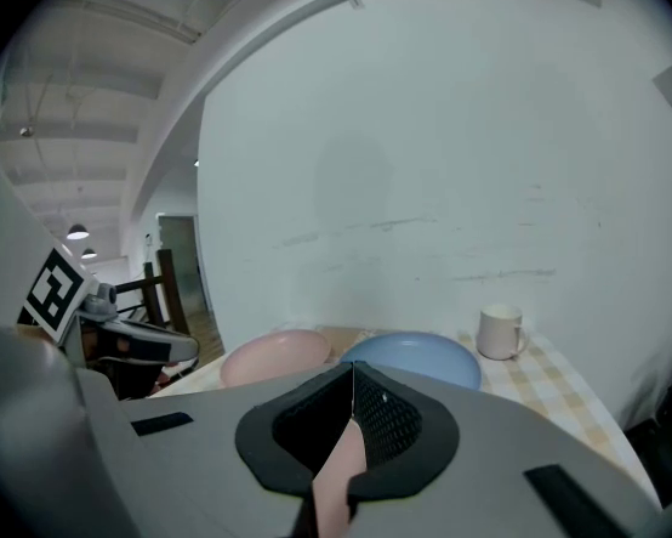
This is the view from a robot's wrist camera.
Compute the depth of the point at x=472, y=211 in camera coordinates. (in cm) Round it.
=> It's roughly 35 centimeters from the lens.
Figure out whether the point at x=501, y=236 or the point at x=405, y=324 is nearer the camera.
=> The point at x=501, y=236 is the nearer one.
Camera-to-point at x=411, y=171 range, in cm? Round it.
=> 40 centimeters or so.
Would the point at x=340, y=242 be more than 100 centimeters from the camera in this shot? (Y/N)
=> N
What's the camera depth reading for the point at x=274, y=136, in cm? Round it.
=> Looks like 58 centimeters.
What depth does the camera see the point at x=334, y=346 at, in cm? Round it.
=> It's 44 centimeters away.
how far is the point at x=334, y=346 from the point at x=501, y=236 in real life
(in cm) Round it.
=> Roughly 49 centimeters.
